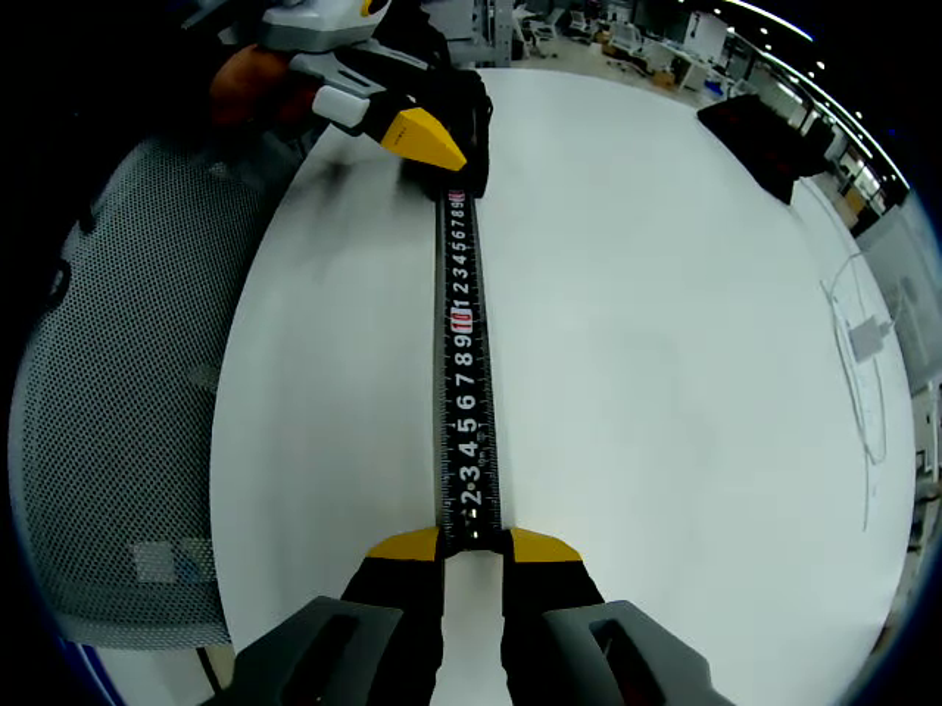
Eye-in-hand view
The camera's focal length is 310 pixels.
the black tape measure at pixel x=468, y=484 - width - 0.022 m
